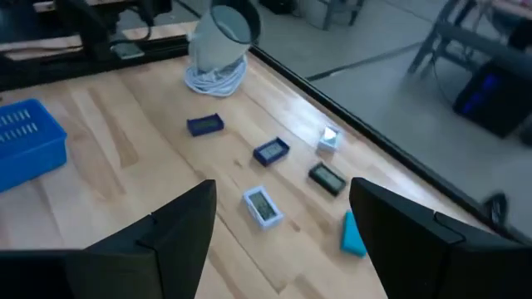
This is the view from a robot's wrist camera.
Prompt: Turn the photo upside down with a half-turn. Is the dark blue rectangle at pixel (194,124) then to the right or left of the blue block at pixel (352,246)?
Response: right

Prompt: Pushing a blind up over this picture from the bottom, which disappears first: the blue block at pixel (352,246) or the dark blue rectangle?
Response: the blue block

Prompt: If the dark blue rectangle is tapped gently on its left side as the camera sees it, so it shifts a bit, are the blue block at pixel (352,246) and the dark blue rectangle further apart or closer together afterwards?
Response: closer together

